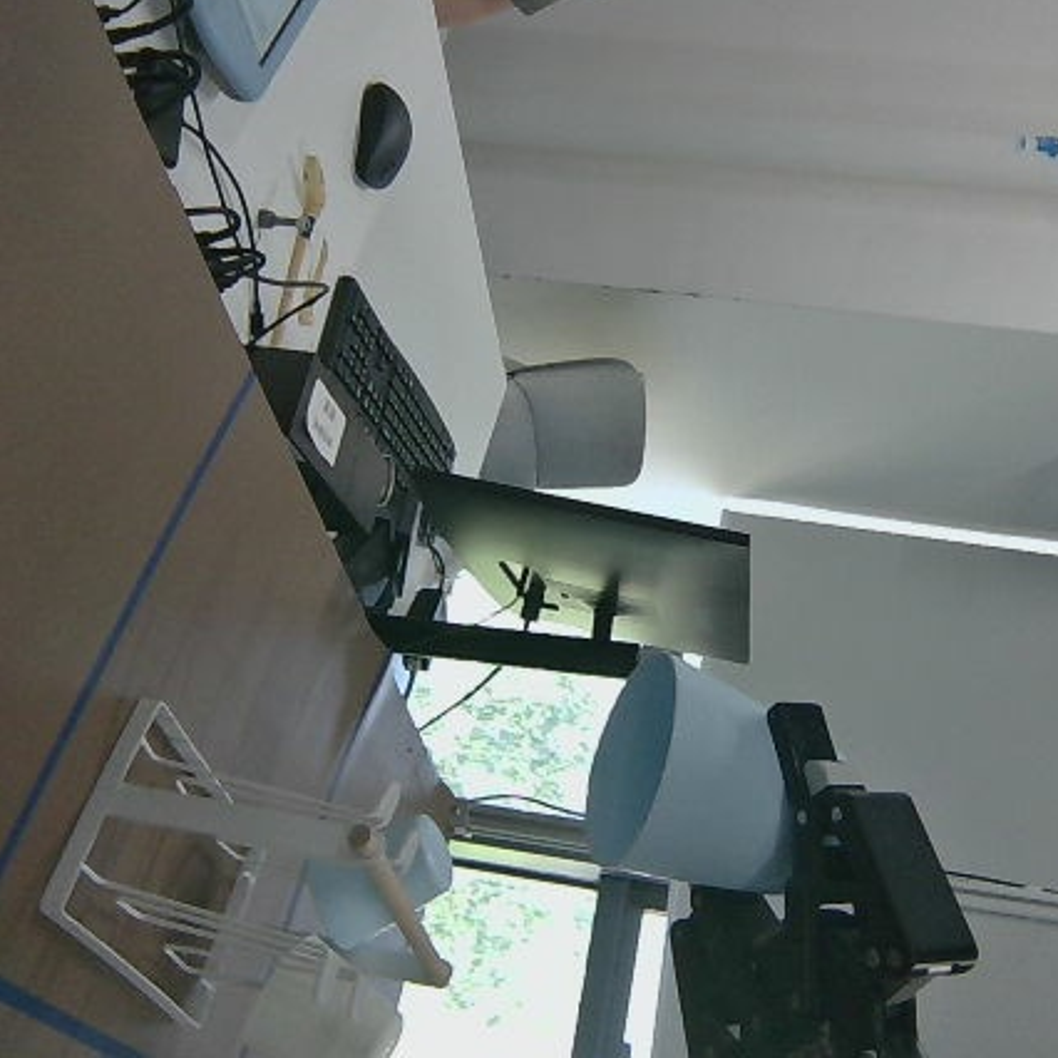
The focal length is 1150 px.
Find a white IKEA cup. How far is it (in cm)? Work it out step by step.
Location: (686, 778)
Endpoints: (678, 880), (718, 680)
Span in the image = √((718 - 678)² + (880 - 680)²) = 204 px
Physical span ≈ 7.4 cm
Depth = focal length · physical span / span in the image = 1150 · 7.4 / 204 = 41.7 cm
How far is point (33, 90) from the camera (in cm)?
55.4
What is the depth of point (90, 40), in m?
0.590
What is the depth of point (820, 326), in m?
2.415
